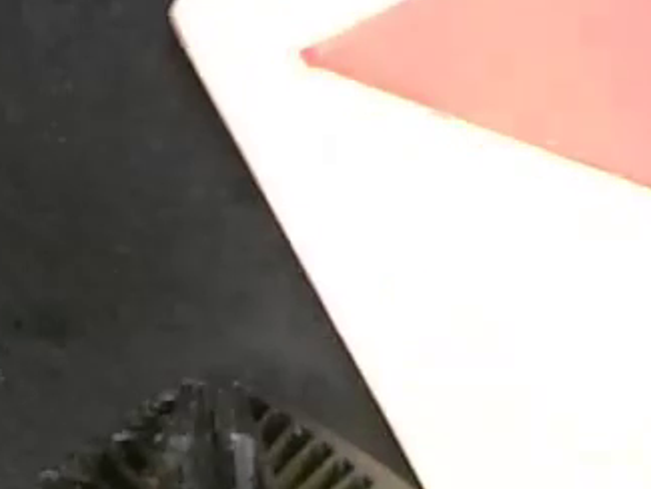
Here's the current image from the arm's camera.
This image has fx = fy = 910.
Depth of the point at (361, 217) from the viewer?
124 mm

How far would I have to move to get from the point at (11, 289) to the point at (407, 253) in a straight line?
58 mm

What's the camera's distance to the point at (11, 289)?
131 mm

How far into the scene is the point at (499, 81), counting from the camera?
114 mm

